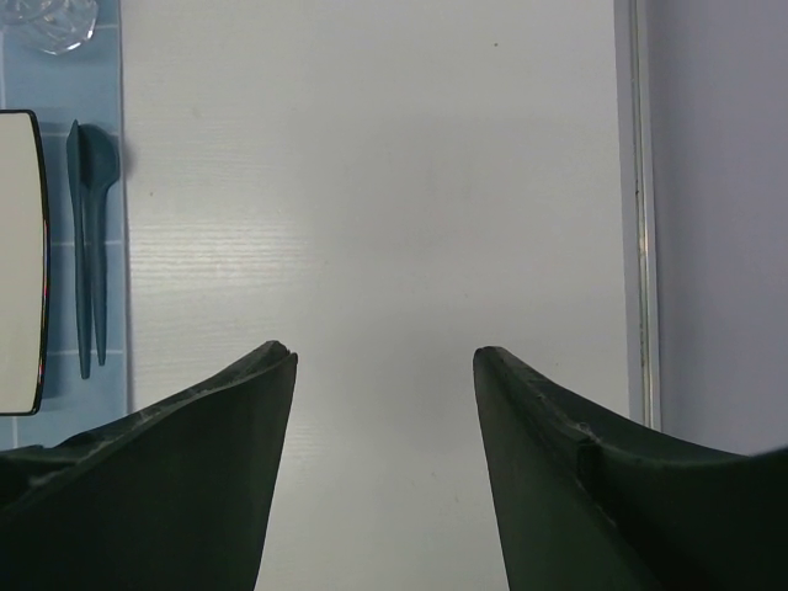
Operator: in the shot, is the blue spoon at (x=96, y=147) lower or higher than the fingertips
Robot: Higher.
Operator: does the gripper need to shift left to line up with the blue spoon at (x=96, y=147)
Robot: Yep.
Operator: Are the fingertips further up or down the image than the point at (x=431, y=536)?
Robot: Up.
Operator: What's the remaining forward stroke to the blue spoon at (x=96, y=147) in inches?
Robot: 8.8 inches.
